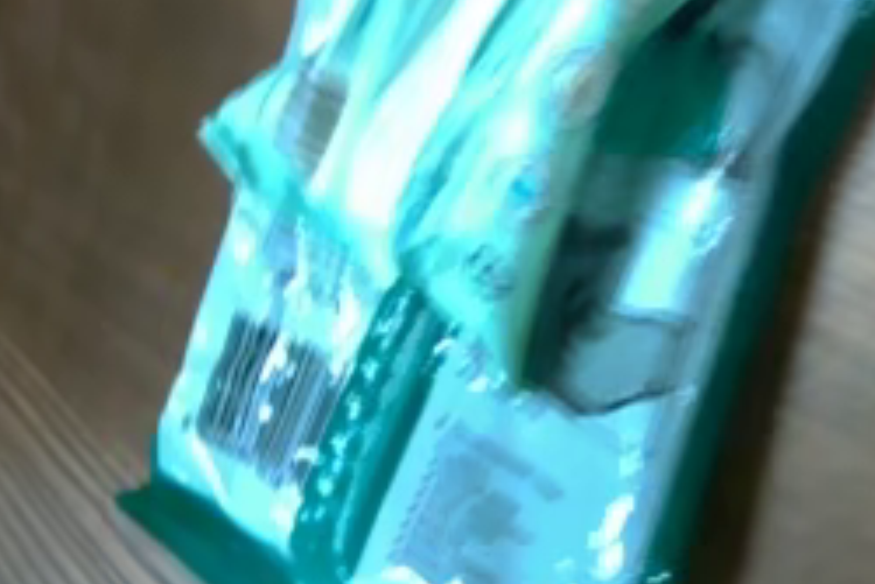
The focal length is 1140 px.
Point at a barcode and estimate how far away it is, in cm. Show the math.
Position in the image: (274, 389)
Endpoints: (246, 462), (290, 341)
Apparent size = sqrt((290 - 246)**2 + (462 - 341)**2) = 129 px
Real size ~ 2.9 cm
Distance = focal length * real size / apparent size = 1140 * 2.9 / 129 = 25.6 cm
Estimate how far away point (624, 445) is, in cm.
19.6
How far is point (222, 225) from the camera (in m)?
0.283
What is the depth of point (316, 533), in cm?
23.9
